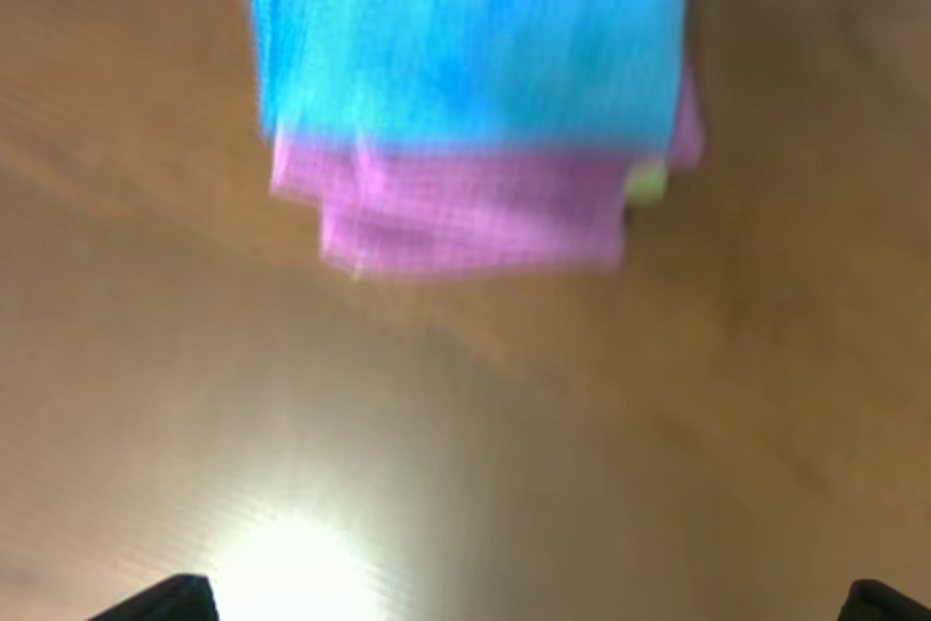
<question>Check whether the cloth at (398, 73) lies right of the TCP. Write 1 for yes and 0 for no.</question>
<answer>0</answer>
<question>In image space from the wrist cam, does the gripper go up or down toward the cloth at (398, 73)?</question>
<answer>Up, in the camera frame.</answer>
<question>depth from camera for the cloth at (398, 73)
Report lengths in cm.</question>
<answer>26.1 cm from the camera.</answer>
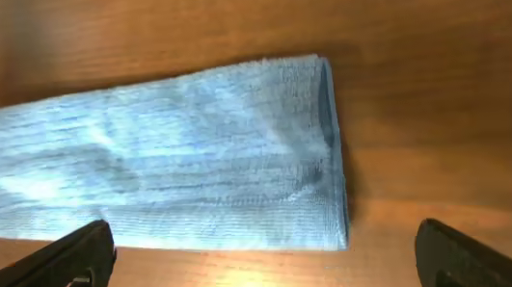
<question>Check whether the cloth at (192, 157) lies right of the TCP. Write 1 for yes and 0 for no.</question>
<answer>0</answer>
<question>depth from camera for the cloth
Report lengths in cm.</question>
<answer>19.8 cm from the camera.</answer>
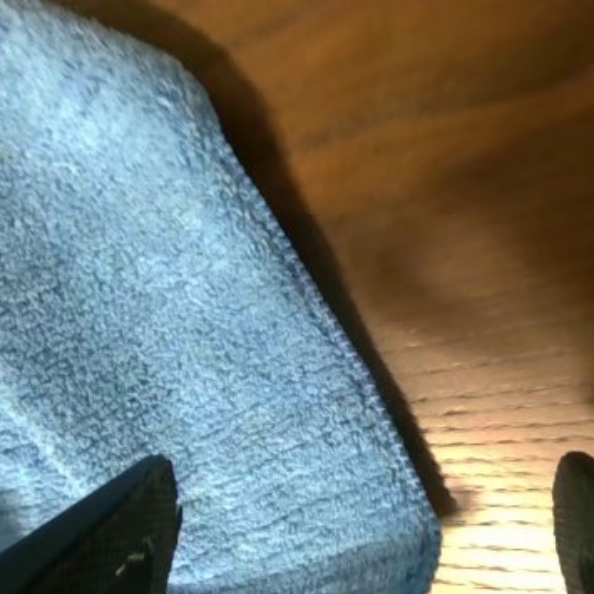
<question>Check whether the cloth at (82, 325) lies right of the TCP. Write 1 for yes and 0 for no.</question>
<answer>0</answer>
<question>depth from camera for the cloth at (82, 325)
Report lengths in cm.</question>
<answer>14.2 cm from the camera.</answer>
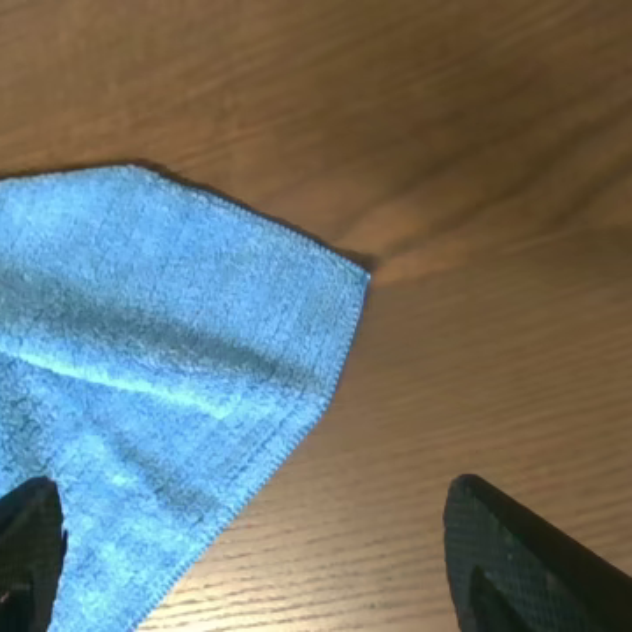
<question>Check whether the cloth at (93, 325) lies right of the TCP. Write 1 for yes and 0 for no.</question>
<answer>0</answer>
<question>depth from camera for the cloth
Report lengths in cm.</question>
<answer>26.4 cm from the camera.</answer>
